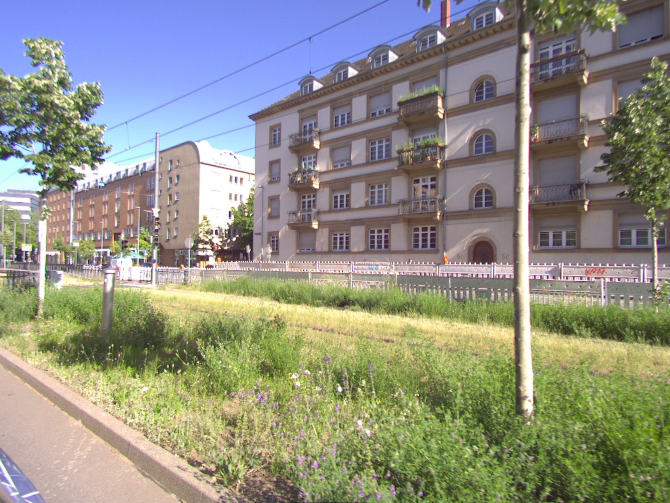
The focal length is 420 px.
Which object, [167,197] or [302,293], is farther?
[167,197]

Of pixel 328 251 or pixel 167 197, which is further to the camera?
pixel 167 197

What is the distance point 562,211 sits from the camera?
22.0 metres

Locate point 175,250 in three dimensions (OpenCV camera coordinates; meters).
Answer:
(-25.07, -0.20, 65.17)

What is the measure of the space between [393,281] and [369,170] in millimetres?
16272

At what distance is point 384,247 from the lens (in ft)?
97.3

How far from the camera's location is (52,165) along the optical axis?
9186 millimetres

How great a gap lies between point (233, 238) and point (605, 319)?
60324mm

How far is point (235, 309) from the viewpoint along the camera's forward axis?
41.1 feet

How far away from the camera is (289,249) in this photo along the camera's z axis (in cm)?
3586

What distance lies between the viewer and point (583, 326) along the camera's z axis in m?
9.42

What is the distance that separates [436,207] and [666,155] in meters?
20.9

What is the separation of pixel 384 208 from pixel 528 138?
2708 cm

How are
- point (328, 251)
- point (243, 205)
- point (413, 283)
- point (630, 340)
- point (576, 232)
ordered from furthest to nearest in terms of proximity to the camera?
point (243, 205) > point (328, 251) > point (576, 232) > point (413, 283) > point (630, 340)

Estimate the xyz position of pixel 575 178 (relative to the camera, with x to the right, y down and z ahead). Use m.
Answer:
(12.42, -3.65, 21.80)

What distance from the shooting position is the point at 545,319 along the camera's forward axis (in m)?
10.2

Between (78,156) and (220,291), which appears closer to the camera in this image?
(78,156)

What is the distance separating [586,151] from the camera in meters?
21.3

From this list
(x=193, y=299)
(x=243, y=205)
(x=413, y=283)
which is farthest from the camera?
(x=243, y=205)

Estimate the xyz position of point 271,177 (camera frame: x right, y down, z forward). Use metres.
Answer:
(-5.78, -6.55, 38.02)

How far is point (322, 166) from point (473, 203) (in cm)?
1307

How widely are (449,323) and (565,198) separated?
1498 centimetres

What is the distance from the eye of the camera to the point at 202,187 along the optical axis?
2421 inches
